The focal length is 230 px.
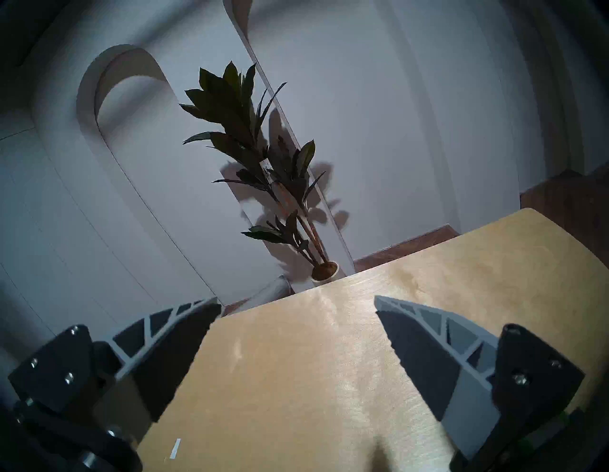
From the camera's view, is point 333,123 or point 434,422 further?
point 333,123

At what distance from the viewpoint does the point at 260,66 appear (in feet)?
4.282

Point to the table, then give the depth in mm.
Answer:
[296,363], 425 mm

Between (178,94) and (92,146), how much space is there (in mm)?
814

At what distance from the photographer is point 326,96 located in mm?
1366

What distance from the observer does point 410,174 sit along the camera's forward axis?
1.544m

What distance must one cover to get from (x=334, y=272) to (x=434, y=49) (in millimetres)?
1437

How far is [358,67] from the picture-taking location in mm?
1274

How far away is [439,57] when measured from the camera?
1.055 meters

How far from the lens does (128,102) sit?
4.593 feet

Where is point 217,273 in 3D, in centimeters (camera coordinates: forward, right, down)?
(201.1, -72.4, 34.3)

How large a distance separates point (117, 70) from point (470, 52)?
7.411ft

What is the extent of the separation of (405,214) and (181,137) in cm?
168.5

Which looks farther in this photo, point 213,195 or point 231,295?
point 231,295

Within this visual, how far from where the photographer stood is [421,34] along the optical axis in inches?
39.79

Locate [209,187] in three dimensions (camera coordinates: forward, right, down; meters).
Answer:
(1.658, -0.652, -0.346)

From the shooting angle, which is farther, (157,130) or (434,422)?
(157,130)

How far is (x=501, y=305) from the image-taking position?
0.319 meters
